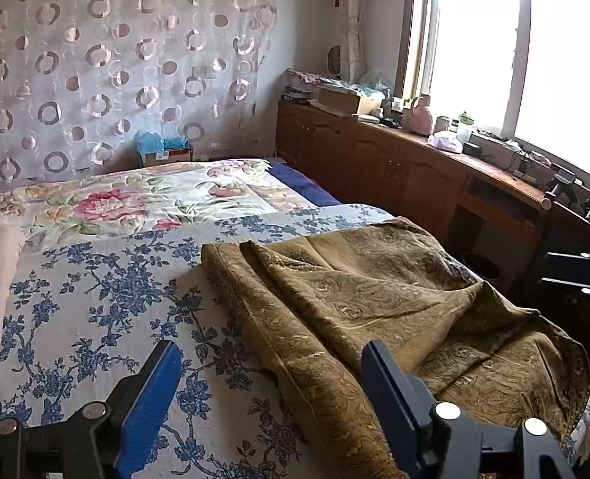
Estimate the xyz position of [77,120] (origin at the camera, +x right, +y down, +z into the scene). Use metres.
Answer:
(-1.190, -0.699, 1.457)

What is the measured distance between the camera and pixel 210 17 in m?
1.594

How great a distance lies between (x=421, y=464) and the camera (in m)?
0.057

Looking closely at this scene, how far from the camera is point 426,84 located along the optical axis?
173.4cm

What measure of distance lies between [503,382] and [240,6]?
86.12 inches

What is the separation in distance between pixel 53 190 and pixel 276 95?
1580mm

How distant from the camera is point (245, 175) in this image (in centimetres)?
129.2

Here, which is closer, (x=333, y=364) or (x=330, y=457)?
(x=330, y=457)

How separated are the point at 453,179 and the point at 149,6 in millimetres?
1815

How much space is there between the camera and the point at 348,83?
186.6 cm

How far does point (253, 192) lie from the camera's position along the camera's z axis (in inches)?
45.28

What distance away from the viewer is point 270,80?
2.027 m

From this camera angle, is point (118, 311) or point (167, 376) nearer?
point (167, 376)

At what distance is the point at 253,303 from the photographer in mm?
249

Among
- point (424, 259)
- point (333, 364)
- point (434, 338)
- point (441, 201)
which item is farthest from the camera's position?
point (441, 201)

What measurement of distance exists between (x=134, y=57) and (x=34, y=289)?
5.825 ft

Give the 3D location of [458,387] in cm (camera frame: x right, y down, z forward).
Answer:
(12.2, 10.5, 20.2)

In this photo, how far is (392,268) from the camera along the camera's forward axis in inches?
12.81

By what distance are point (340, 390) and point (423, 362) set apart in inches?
3.31

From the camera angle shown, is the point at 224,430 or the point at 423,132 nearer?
the point at 224,430

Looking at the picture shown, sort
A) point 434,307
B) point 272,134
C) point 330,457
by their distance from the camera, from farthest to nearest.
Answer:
1. point 272,134
2. point 434,307
3. point 330,457

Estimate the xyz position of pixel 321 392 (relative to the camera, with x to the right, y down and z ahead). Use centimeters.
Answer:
(1.7, 8.9, 17.7)

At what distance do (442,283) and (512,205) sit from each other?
1099 mm
